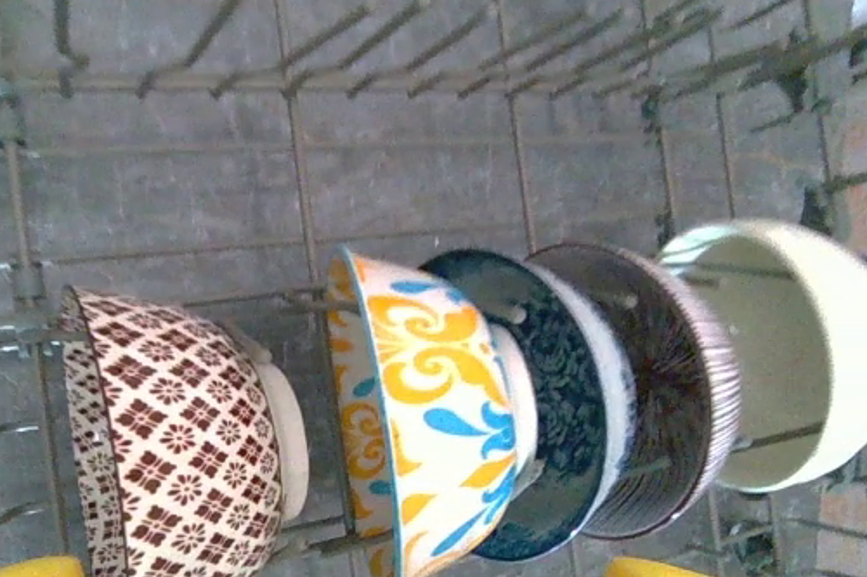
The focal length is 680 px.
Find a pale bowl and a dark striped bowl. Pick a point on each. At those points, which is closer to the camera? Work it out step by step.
Pale bowl: at (779, 376), depth ≈ 25.3 cm
Dark striped bowl: at (658, 385), depth ≈ 22.1 cm
Compare the depths: 22.1 < 25.3
Answer: dark striped bowl
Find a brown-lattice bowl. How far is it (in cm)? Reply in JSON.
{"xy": [172, 472], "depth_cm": 16.0}
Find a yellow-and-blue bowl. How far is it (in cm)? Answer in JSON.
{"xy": [423, 420], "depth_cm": 18.2}
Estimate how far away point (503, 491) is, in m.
0.199
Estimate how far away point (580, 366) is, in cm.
20.8
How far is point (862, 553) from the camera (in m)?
0.454
